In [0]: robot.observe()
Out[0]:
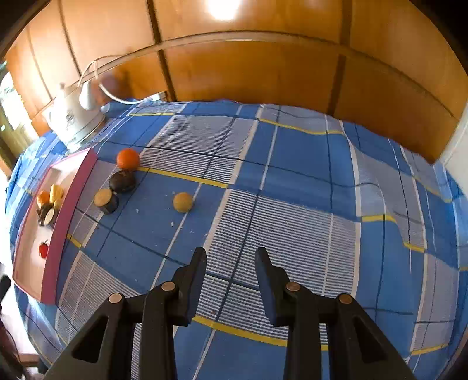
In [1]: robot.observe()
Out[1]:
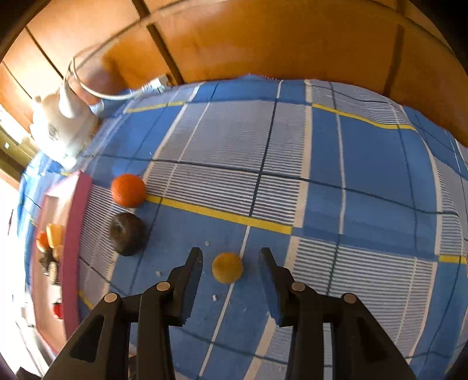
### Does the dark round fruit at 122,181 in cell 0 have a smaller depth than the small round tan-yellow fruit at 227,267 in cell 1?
nope

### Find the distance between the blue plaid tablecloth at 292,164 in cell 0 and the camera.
241 mm

